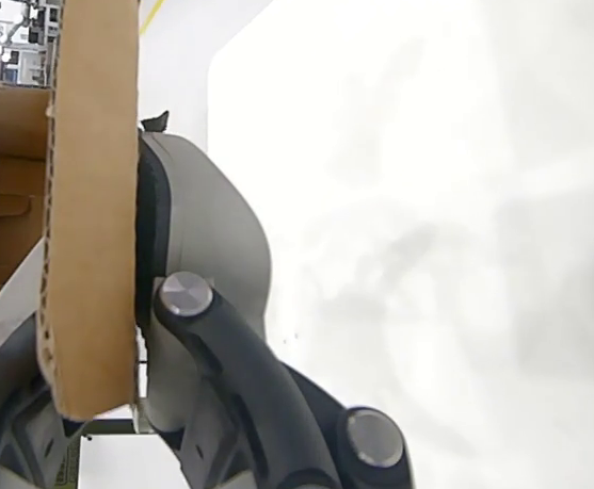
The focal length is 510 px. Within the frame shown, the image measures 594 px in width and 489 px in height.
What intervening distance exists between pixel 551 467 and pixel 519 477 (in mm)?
21

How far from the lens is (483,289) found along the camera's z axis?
0.325 metres

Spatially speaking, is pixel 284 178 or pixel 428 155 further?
pixel 284 178

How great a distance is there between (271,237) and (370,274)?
0.515 ft

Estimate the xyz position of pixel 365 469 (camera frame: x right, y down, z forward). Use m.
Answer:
(0.008, 0.030, 0.076)

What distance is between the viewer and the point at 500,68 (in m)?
0.306

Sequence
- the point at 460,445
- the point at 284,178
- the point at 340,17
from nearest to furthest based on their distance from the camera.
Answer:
the point at 460,445
the point at 340,17
the point at 284,178

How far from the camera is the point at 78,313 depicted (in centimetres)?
7.6

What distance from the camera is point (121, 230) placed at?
83 millimetres

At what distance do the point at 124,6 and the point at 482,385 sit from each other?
301mm

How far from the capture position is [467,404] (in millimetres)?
338

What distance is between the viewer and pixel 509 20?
299mm

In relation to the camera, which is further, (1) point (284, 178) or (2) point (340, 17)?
(1) point (284, 178)

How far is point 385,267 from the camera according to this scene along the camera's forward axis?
395 mm

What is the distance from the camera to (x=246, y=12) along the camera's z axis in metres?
1.841

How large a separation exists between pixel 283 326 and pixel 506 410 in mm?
246

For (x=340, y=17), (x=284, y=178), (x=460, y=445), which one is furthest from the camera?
(x=284, y=178)

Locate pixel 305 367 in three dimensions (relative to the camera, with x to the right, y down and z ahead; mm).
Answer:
(3, 110, 496)

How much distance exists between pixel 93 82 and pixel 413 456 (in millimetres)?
356

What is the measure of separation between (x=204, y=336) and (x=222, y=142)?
581 mm

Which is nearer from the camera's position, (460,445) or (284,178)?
(460,445)

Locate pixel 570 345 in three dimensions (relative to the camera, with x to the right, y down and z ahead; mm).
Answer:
(125, 46, 285)

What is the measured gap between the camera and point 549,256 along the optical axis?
29.1cm
